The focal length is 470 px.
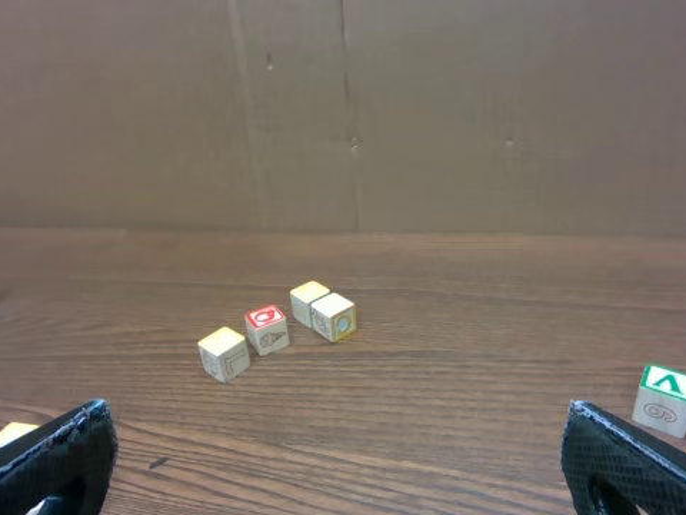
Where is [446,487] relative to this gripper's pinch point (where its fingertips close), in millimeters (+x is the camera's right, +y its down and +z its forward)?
(65, 105, 188)

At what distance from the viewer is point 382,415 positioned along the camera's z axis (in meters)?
0.339

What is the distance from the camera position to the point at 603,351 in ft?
1.244

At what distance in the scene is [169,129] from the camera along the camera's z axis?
659 millimetres

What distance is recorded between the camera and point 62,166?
0.741 m

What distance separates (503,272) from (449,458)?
0.258 meters

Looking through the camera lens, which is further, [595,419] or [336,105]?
[336,105]

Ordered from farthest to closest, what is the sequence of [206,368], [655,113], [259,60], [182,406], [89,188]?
[89,188] → [259,60] → [655,113] → [206,368] → [182,406]

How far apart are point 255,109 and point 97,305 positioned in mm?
313

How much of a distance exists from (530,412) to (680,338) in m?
0.162

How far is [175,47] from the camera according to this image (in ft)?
1.992

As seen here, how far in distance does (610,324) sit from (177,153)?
584mm

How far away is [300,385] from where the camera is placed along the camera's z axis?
37.5 centimetres

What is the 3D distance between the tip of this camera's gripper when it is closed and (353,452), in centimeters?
23.8

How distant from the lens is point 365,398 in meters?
0.357

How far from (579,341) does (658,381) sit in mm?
94

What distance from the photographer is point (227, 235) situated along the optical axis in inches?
26.89

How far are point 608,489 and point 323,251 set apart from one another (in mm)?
526

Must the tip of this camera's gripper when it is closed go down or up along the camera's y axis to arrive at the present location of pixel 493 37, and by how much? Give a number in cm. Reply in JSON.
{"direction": "up", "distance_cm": 27.7}

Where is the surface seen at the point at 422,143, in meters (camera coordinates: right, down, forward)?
(0.098, -0.141, 0.578)

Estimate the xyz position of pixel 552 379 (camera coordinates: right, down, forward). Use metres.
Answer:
(0.159, 0.093, 0.355)

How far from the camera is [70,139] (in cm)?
71.4

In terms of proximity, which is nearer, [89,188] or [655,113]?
[655,113]

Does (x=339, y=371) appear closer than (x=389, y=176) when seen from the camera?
Yes

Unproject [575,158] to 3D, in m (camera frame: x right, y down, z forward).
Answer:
(0.269, -0.115, 0.539)

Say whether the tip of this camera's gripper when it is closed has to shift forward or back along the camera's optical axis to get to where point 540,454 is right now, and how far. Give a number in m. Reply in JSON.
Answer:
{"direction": "forward", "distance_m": 0.202}

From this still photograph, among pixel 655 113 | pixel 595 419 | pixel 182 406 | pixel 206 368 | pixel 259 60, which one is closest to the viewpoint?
pixel 595 419
